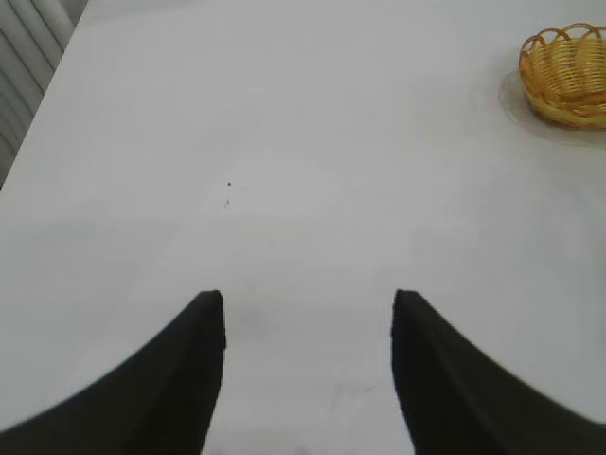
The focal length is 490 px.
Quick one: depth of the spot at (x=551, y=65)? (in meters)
0.474 m.
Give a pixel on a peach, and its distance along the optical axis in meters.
Not in this picture.
